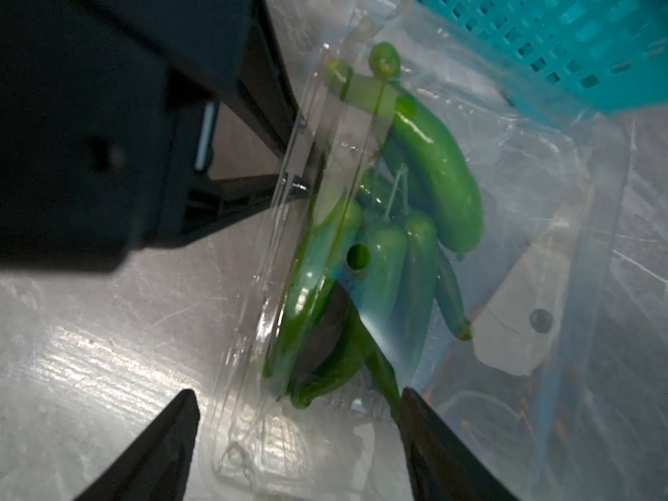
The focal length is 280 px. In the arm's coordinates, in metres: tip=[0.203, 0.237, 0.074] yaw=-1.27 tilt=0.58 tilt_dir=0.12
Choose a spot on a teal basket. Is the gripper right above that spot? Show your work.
Teal basket: at (623, 51)
Spot straight below the gripper: (284, 354)
Offset right in the image ≈ 0.149 m
Offset up in the image ≈ 0.137 m
Image right, in the arm's axes = (cos(yaw), sin(yaw)) = (cos(-1.27), sin(-1.27)) = (0.296, -0.955)
Image up, in the arm's axes = (-sin(yaw), cos(yaw)) = (0.955, 0.296)
Move = offset right × image right + offset up × image up = 0.149 × (0.296, -0.955) + 0.137 × (0.955, 0.296) = (0.175, -0.102) m
Target = tip + move = (0.203, 0.237) + (0.175, -0.102) = (0.378, 0.135) m
Distance to move = √(0.175² + (-0.102)²) = 0.203 m
Lined up (within 0.02 m)? 0.203 ≥ 0.02, so no
